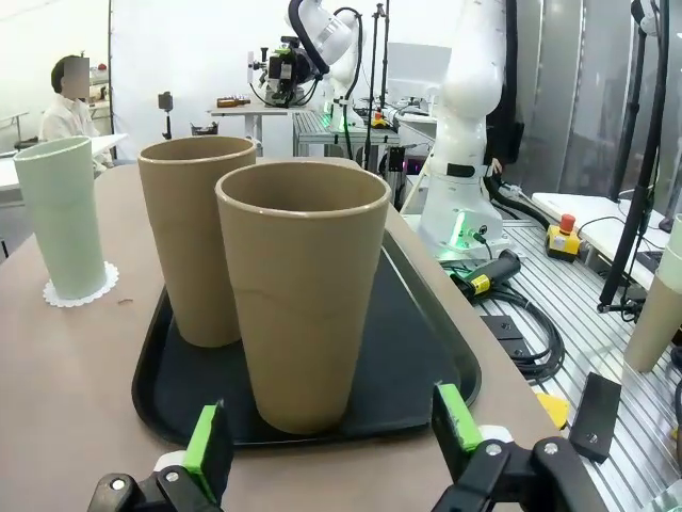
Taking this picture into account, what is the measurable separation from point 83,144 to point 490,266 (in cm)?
62.1

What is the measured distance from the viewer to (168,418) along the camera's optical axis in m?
0.22

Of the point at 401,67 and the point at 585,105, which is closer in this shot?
the point at 401,67

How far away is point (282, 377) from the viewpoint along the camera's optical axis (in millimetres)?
198

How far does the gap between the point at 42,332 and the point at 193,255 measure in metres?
0.19

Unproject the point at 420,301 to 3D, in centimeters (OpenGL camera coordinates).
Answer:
(8.2, -3.5, -36.0)

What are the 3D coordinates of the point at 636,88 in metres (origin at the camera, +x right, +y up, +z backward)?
(0.921, 0.536, -0.826)

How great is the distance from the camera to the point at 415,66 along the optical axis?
2016 mm

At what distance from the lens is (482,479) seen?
74mm

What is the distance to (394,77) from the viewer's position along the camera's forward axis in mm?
2101

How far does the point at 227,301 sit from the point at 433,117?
2078 millimetres

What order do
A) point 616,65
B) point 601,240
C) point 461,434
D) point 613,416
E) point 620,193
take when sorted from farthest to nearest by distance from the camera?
point 616,65 > point 620,193 > point 601,240 > point 613,416 > point 461,434

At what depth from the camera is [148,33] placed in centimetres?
235.3

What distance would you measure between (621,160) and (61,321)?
1.43 metres

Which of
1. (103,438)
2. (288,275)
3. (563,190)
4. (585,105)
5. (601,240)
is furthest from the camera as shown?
(563,190)

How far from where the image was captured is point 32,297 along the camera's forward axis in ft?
1.05

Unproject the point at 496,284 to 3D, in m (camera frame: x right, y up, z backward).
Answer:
(0.282, -0.035, -0.634)

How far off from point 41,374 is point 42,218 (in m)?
0.15

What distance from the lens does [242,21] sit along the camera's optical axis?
8.314 feet

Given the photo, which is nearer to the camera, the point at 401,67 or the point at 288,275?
the point at 288,275

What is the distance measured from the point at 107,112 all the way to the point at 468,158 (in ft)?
10.84

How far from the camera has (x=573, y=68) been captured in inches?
94.69

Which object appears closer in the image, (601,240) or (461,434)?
(461,434)
